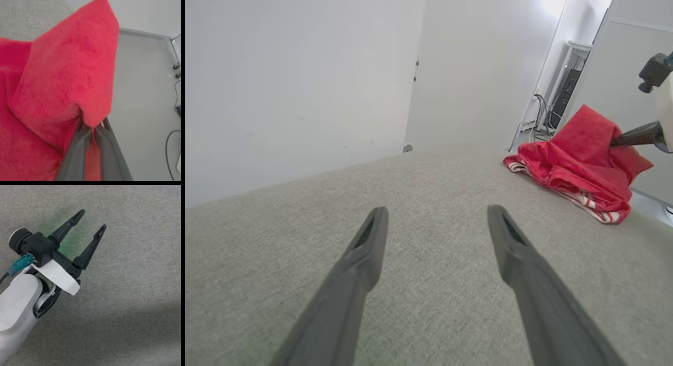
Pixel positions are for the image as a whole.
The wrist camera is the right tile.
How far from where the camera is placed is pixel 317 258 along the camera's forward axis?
0.17 m

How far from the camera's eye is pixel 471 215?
0.804 ft

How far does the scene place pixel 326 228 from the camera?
203mm

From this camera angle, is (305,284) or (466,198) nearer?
(305,284)

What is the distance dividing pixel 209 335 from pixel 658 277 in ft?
1.11

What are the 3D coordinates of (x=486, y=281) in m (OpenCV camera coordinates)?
(0.041, 0.070, 0.179)

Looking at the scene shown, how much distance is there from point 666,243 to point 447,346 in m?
0.31

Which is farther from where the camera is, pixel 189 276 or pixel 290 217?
pixel 290 217

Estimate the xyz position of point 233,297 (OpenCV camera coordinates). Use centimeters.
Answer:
(-11.0, 6.5, 14.4)

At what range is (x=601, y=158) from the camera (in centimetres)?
37.5

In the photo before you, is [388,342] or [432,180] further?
[432,180]

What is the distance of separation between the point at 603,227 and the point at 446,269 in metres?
0.21

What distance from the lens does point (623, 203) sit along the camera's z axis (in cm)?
30.4

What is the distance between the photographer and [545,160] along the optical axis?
15.24 inches

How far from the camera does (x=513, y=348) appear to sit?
0.14 meters

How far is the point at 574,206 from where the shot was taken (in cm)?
31.3

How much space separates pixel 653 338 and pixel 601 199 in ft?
0.61
